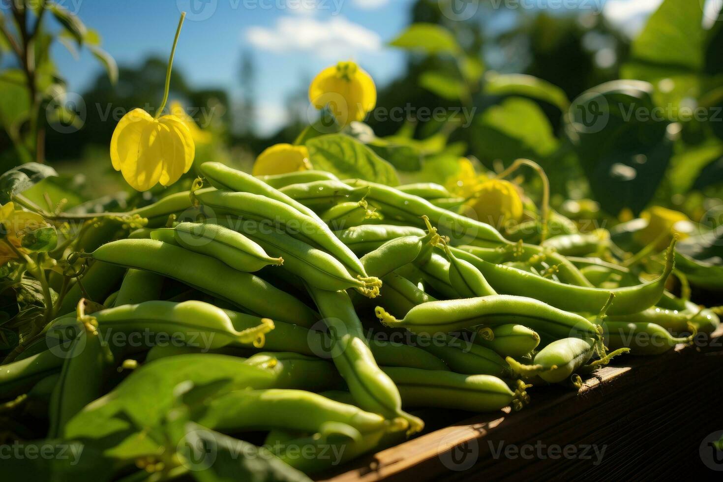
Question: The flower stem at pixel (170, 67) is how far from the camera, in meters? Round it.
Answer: 0.28 m, roughly.

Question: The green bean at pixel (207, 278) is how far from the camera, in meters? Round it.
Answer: 0.24 m, roughly.

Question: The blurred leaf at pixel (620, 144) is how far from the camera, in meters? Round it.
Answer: 0.47 m, roughly.

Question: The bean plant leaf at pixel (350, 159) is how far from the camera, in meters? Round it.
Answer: 0.35 m, roughly.

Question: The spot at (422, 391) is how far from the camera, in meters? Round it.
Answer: 0.23 m, roughly.

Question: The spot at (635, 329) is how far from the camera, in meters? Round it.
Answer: 0.28 m, roughly.

